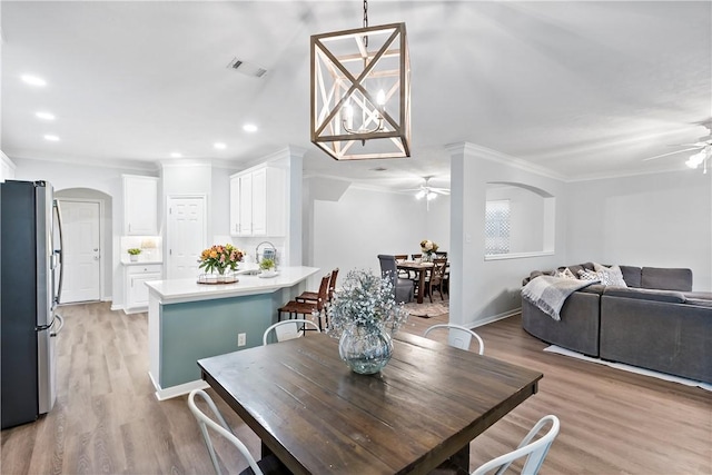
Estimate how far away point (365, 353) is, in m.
1.49
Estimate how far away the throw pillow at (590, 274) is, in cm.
547.7
